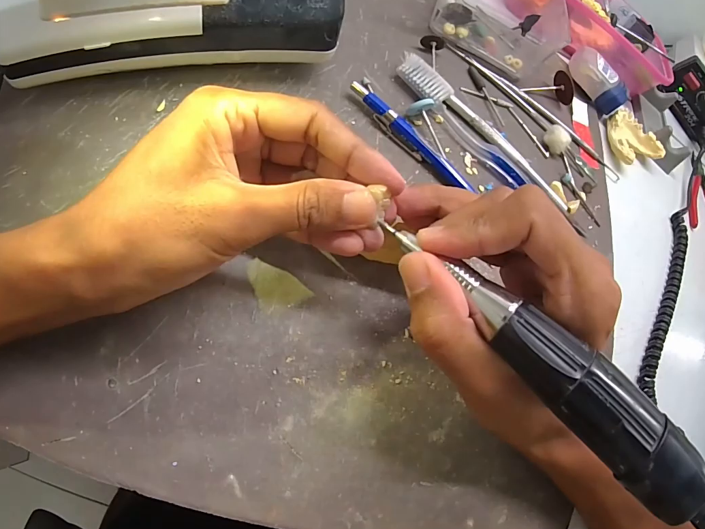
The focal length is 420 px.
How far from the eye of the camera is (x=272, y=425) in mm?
180

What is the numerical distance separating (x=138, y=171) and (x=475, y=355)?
132 millimetres

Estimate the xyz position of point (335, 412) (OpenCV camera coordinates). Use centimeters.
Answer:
(-0.7, 6.9, 18.9)

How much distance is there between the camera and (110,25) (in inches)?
6.28

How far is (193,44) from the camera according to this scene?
0.599 ft

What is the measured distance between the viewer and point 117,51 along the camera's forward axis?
17.3 cm

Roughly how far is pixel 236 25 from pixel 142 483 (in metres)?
0.227

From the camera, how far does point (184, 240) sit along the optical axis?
129 millimetres

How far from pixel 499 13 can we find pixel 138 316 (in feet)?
1.195

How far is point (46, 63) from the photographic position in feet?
0.533

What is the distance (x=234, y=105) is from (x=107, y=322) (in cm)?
11.4

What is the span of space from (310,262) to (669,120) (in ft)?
1.499

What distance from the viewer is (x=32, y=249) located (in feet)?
0.378

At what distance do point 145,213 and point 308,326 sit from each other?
9.8cm

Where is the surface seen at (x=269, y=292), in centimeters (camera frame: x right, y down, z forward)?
(-3.9, 1.3, 19.6)

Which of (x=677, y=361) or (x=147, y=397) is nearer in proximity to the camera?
(x=147, y=397)

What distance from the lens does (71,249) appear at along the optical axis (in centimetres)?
11.7

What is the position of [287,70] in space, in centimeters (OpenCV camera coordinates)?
(-3.6, -11.9, 23.5)

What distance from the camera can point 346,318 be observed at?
0.667 ft
